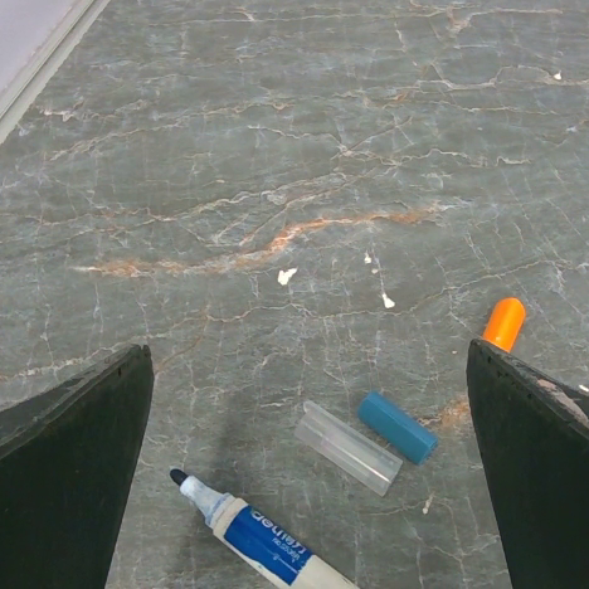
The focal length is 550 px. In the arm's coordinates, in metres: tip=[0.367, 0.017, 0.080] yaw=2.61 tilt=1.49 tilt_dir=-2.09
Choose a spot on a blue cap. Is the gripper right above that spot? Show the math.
Blue cap: at (390, 422)
Where the gripper would land: (319, 435)
Offset right in the picture: about 0.026 m
Offset up in the picture: about 0.004 m
Picture right, in the arm's axes = (cos(yaw), sin(yaw)) = (cos(2.61), sin(2.61)) = (-0.862, 0.507)
Picture up, in the arm's axes = (-sin(yaw), cos(yaw)) = (-0.507, -0.862)
Move = offset right * picture right + offset up * picture up = 0.026 * (-0.862, 0.507) + 0.004 * (-0.507, -0.862) = (-0.024, 0.010) m
New position = tip + move = (0.367, 0.017) + (-0.024, 0.010) = (0.343, 0.027) m
Distance to move = sqrt((-0.024)^2 + 0.010^2) = 0.026 m
Lined up (within 0.02 m)? 0.026 >= 0.02, so no
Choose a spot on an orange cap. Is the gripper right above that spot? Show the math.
Orange cap: at (509, 312)
Where the gripper would land: (319, 435)
Offset right in the picture: about 0.077 m
Offset up in the picture: about 0.048 m
Picture right, in the arm's axes = (cos(yaw), sin(yaw)) = (cos(2.61), sin(2.61)) = (-0.862, 0.507)
Picture up, in the arm's axes = (-sin(yaw), cos(yaw)) = (-0.507, -0.862)
Move = offset right * picture right + offset up * picture up = 0.077 * (-0.862, 0.507) + 0.048 * (-0.507, -0.862) = (-0.091, -0.002) m
New position = tip + move = (0.367, 0.017) + (-0.091, -0.002) = (0.276, 0.015) m
Distance to move = sqrt((-0.091)^2 + (-0.002)^2) = 0.091 m
Lined up (within 0.02 m)? 0.091 >= 0.02, so no
